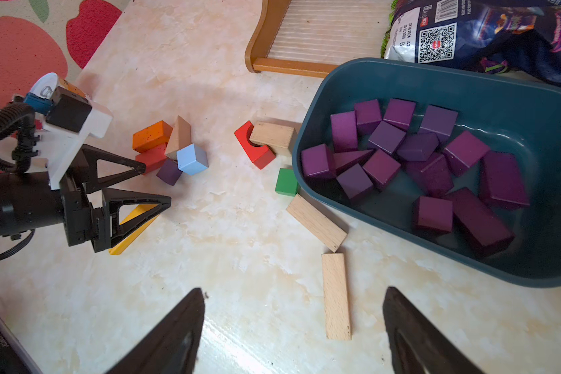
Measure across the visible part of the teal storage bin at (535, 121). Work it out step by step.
Actual span ~ 16.6 cm
Edge pixels: (429, 249), (496, 75)
Apparent span = sqrt((496 - 429)**2 + (249 - 75)**2) = 186 px
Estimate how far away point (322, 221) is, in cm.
26.2
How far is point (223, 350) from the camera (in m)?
0.26
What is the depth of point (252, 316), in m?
0.26
